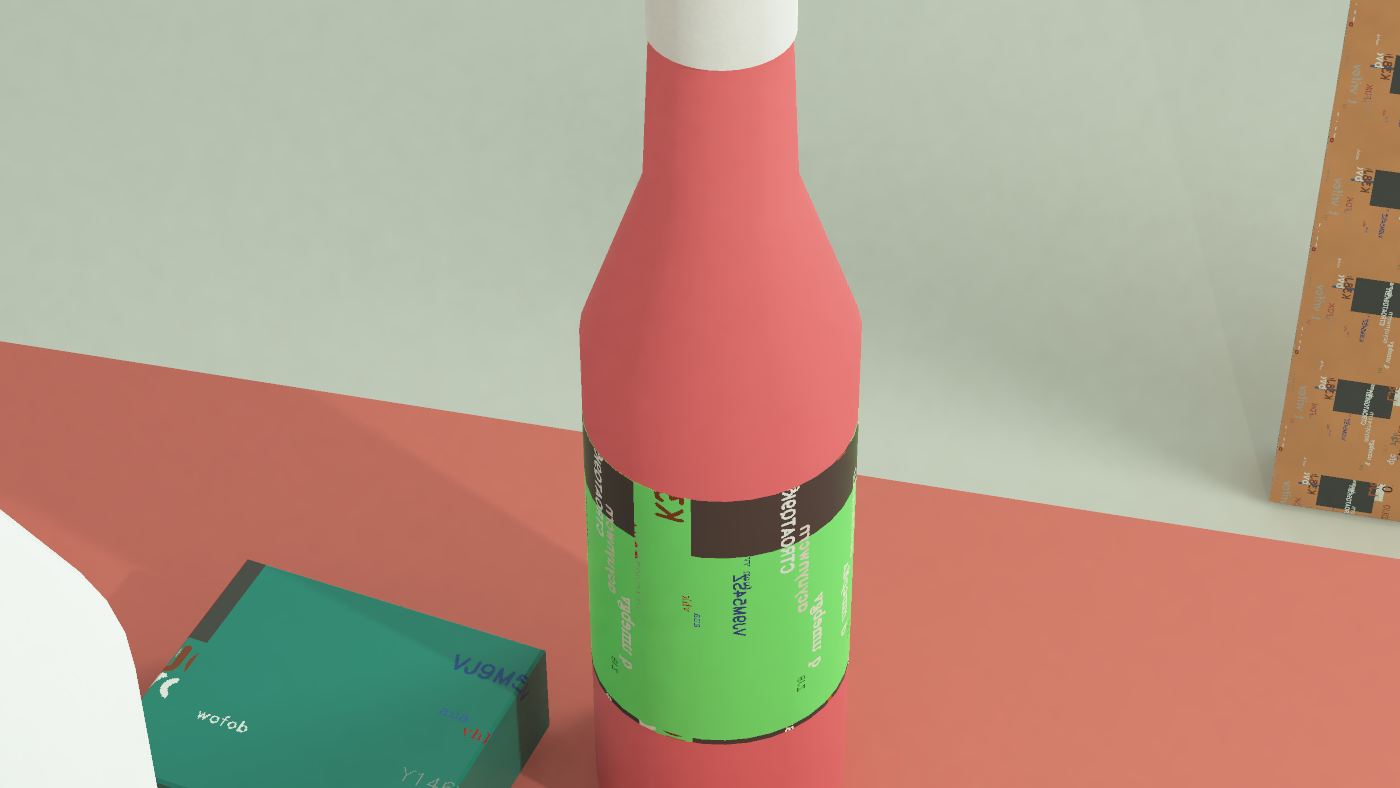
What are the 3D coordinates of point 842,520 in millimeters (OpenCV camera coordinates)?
(31, 28, 654)

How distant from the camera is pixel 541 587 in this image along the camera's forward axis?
2.538ft

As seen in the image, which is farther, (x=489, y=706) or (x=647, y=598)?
(x=489, y=706)

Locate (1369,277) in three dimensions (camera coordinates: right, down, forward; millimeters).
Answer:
(427, -74, 1918)

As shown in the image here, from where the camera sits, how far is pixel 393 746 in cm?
69.5

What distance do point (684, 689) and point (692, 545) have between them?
45 millimetres

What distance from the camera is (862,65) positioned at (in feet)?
8.07

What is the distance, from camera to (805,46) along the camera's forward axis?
8.136ft

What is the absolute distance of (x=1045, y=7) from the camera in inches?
99.29

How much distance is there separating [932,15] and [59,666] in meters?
2.15

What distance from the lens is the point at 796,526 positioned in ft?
2.10

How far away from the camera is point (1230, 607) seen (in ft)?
2.52

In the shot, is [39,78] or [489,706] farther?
[39,78]

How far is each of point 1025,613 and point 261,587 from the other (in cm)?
19.3

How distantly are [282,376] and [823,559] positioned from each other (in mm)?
1549

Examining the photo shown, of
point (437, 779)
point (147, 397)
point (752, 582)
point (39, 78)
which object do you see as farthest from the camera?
point (39, 78)

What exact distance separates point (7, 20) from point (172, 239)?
1.136 feet

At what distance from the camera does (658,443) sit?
0.62 meters

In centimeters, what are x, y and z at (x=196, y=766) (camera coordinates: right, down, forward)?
(-11.6, 8.6, 69.0)

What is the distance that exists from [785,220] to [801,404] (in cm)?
4.0

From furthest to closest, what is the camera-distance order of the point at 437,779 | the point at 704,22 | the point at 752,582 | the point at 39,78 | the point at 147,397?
1. the point at 39,78
2. the point at 147,397
3. the point at 437,779
4. the point at 752,582
5. the point at 704,22

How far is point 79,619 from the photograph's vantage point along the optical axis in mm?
422
